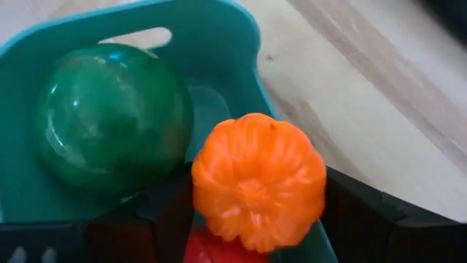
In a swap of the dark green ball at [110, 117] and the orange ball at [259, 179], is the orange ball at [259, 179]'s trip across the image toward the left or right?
left
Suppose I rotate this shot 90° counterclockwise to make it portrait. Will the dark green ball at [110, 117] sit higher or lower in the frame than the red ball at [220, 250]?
lower
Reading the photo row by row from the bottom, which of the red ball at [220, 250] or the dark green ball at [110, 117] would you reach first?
the red ball
